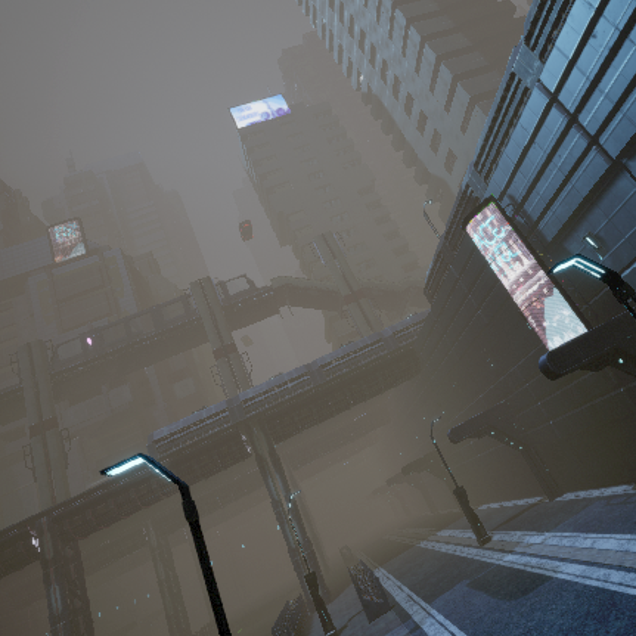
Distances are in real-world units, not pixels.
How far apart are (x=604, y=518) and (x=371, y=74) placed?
179 feet

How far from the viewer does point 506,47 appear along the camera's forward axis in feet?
135

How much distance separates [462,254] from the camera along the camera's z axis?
22.5 metres

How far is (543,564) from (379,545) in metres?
38.1

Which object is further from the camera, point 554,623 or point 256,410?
point 256,410

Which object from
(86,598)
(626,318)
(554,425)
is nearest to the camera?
(626,318)

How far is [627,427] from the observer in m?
16.6

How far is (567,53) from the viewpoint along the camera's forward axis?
38.4 ft

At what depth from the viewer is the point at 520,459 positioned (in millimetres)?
26640

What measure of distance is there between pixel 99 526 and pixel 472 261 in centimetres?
2892

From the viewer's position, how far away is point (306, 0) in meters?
66.0

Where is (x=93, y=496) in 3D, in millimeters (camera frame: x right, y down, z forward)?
(-13875, 10897, 33147)

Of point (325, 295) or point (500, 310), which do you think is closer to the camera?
point (500, 310)

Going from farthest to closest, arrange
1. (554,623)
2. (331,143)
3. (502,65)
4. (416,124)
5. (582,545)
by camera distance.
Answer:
(331,143) > (416,124) > (502,65) > (582,545) > (554,623)

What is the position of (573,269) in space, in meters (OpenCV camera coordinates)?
(8.99, -1.74, 15.67)

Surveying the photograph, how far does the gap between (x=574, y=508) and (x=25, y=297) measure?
7256cm

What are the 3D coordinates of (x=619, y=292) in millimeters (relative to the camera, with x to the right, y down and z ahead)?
(5278, -452, 7783)

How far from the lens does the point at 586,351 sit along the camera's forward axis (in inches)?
510

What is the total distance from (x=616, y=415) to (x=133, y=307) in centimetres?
6053

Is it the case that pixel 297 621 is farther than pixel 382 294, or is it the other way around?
pixel 382 294

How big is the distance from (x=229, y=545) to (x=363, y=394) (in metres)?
58.9

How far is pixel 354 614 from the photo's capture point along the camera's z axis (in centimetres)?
2361

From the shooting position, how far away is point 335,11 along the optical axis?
188 feet
